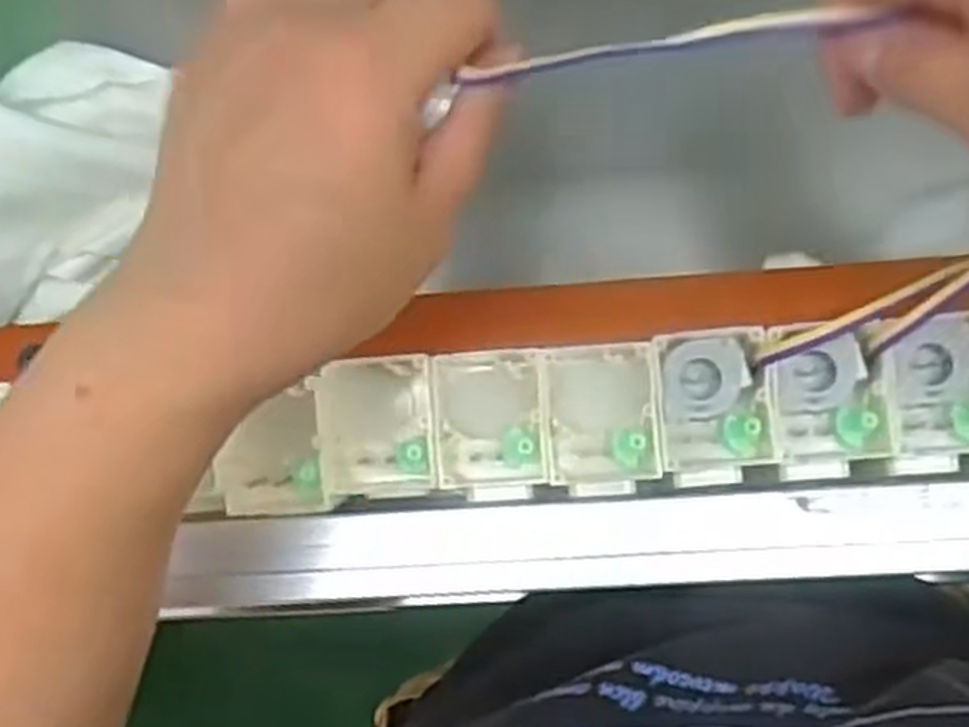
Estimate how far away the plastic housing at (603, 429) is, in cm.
34.8
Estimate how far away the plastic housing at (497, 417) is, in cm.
35.1
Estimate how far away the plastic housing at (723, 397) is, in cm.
34.0
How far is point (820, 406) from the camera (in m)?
0.33
